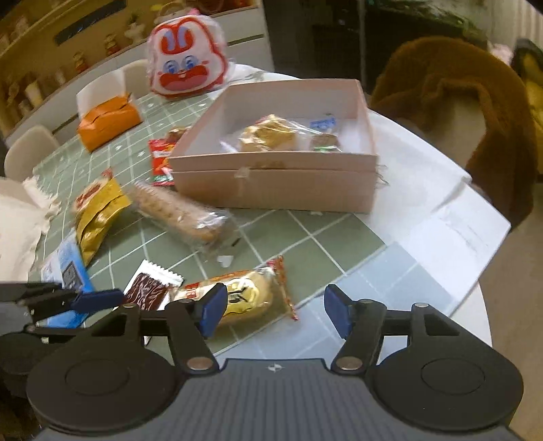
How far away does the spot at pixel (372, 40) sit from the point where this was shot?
160 cm.
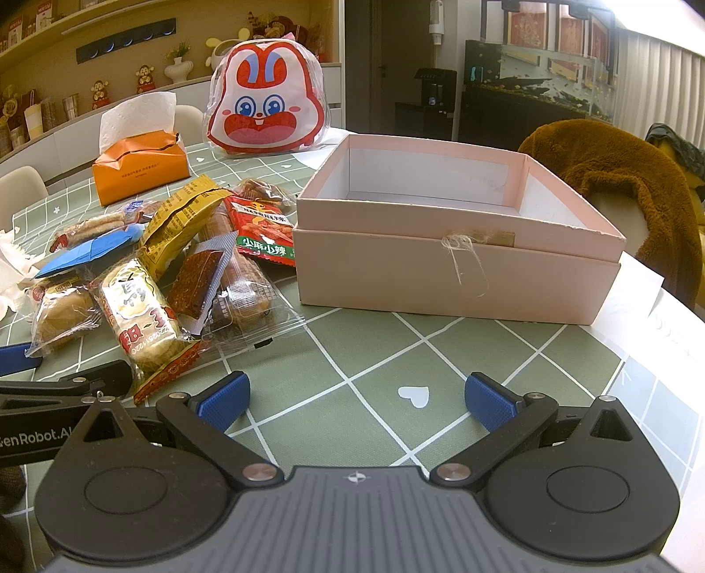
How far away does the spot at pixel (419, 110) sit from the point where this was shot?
201 cm.
